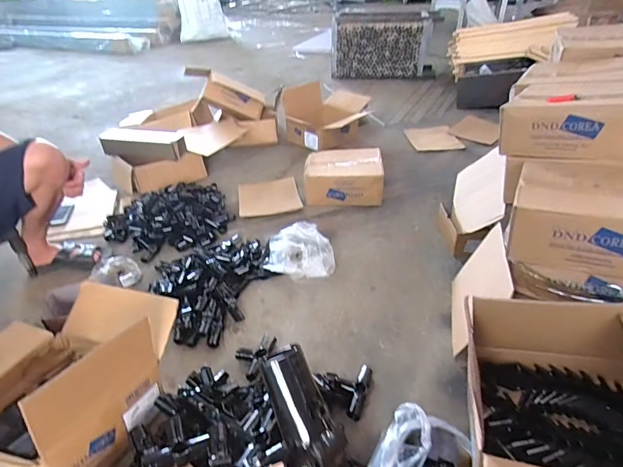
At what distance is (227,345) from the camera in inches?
43.21

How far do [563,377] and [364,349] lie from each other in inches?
17.88

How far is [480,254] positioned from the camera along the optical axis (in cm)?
118.0

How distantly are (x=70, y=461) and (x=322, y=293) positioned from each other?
2.490 ft

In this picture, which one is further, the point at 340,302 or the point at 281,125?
the point at 281,125

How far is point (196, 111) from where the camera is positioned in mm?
2324

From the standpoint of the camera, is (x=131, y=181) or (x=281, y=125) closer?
(x=131, y=181)

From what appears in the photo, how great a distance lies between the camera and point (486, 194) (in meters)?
1.28

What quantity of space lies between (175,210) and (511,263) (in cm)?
121.5

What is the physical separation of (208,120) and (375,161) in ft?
3.92

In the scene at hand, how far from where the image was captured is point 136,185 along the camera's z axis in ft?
6.04

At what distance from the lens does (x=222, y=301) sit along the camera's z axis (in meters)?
1.19

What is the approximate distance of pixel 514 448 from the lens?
672 mm

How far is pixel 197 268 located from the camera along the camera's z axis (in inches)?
50.79

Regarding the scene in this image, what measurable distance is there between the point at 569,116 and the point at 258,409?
1.05m

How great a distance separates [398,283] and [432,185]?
728 mm

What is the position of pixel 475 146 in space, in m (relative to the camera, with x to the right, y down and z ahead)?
(0.948, -0.504, 2.299)

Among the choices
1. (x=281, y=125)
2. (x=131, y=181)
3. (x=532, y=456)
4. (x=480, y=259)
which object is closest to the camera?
(x=532, y=456)

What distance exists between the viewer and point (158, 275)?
1337 mm

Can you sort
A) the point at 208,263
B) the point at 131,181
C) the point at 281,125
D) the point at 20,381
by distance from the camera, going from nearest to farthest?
the point at 20,381 → the point at 208,263 → the point at 131,181 → the point at 281,125

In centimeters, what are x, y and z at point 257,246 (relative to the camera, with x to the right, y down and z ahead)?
(-19.7, 4.9, 143.7)

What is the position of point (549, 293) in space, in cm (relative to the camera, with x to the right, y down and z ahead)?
(56.0, 14.2, 92.7)

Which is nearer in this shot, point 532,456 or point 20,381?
point 532,456
